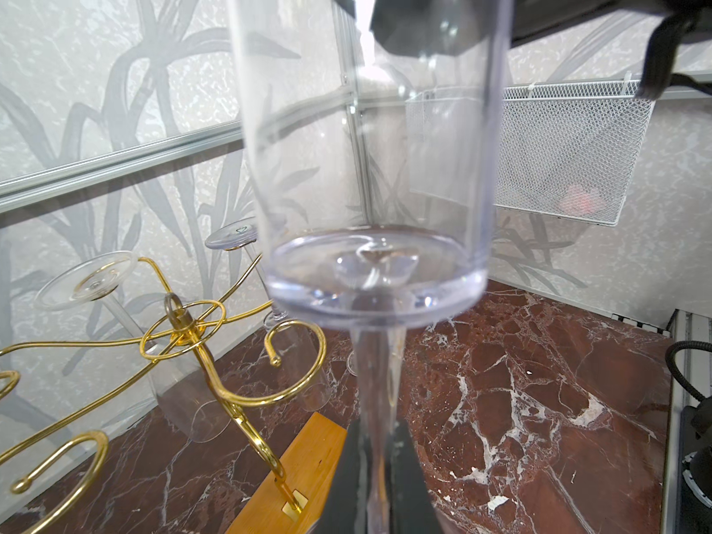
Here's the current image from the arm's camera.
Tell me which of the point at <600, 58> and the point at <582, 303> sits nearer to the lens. the point at <600, 58>
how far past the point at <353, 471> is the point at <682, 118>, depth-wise 33.4 centimetres
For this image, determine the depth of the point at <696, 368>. 42.8 centimetres
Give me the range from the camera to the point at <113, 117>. 49.0 centimetres
